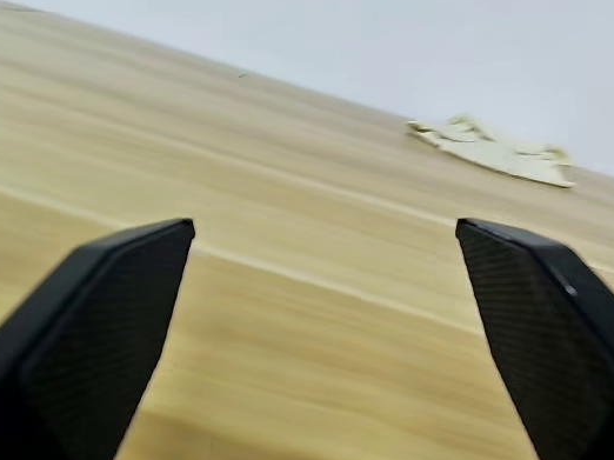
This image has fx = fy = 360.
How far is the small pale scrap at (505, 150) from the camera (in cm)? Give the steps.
Physical size ≈ 20.1 cm
Edges: (429, 124), (563, 171)
Size in the image = √((563 − 429)² + (171 − 124)²) = 142 px
Depth = focal length × physical size / size in the image = 360 × 20.1 / 142 = 51.0 cm
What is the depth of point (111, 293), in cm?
6.3
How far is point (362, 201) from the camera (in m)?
0.285
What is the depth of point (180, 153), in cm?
28.1
